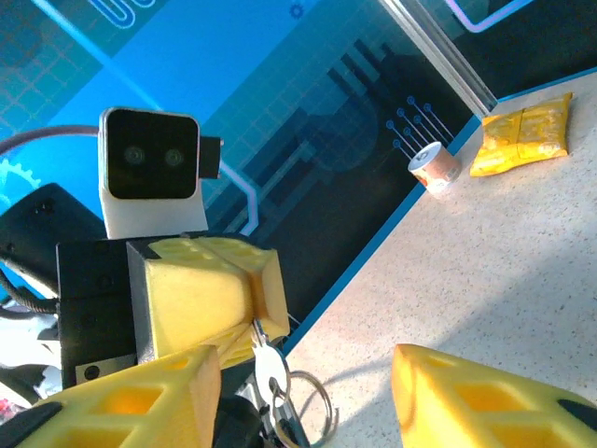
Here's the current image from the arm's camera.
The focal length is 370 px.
Operator: If the yellow packet located at (523, 140) were packed so it is in the same image column as the small cup located at (433, 168), would that mean pushing it right?
Robot: No.
Operator: If this photo were rotated 90 degrees clockwise, would the small cup located at (433, 168) be above or below the yellow packet located at (523, 140)?
Robot: Above.
